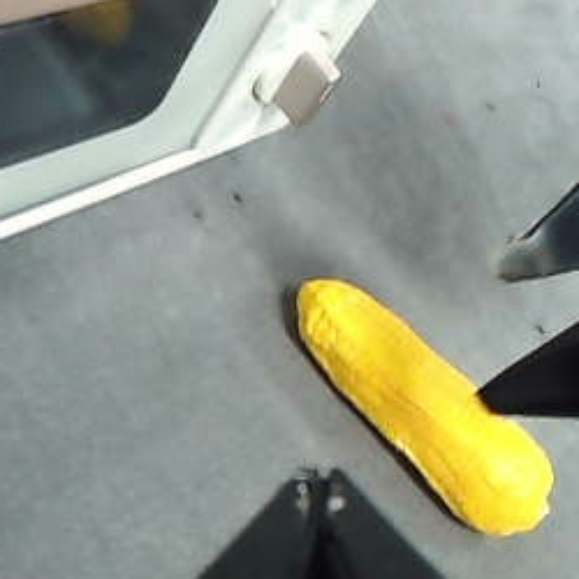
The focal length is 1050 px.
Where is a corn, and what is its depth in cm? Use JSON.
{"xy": [478, 459], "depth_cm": 41.5}
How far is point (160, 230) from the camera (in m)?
0.451
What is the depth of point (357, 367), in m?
0.428
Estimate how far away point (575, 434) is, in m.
0.499
